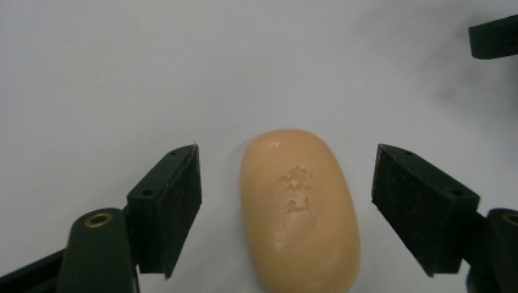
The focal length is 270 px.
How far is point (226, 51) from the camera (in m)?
0.220
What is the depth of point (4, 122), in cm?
17.8
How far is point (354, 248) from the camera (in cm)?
13.1
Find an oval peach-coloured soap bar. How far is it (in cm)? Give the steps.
Location: (299, 211)
Endpoints: (242, 211), (353, 211)
Apparent size = 353 - 242 = 111 px
True size ≈ 5.8 cm
Depth = focal length * true size / apparent size = 270 * 5.8 / 111 = 14.1 cm
